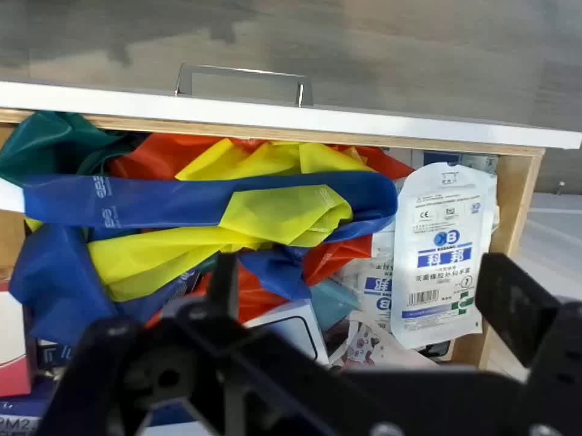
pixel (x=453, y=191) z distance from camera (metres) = 0.54
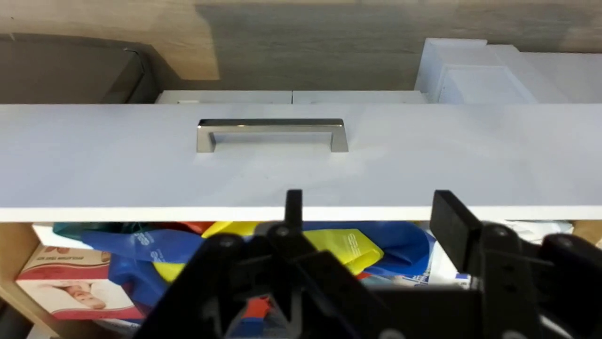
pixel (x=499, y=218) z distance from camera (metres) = 0.30
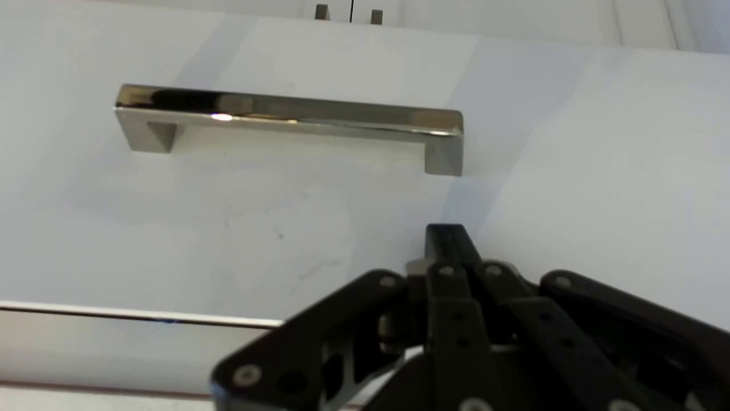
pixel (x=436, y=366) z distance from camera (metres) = 0.08
